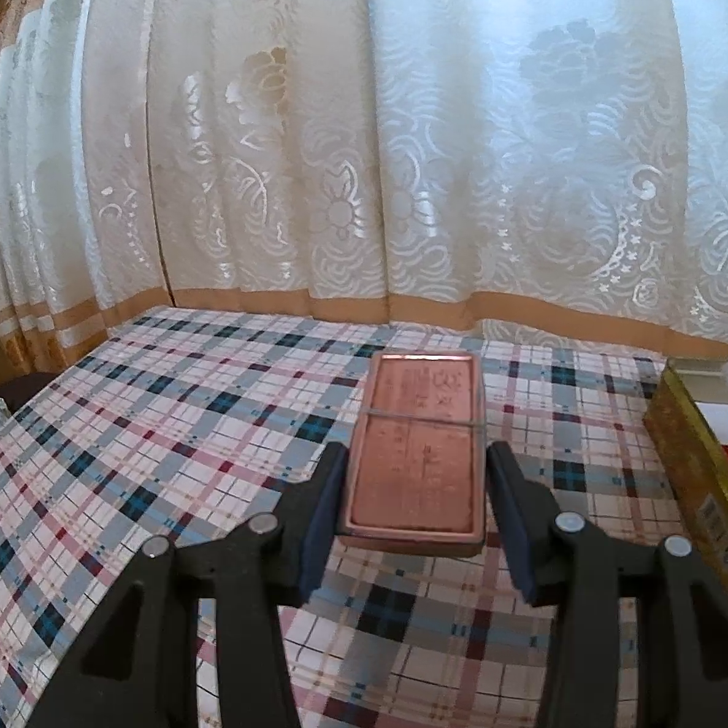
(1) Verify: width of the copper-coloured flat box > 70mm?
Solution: no
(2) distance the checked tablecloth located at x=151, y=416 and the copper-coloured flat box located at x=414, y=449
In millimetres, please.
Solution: 251mm
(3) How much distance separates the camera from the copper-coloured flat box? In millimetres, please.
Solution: 113mm
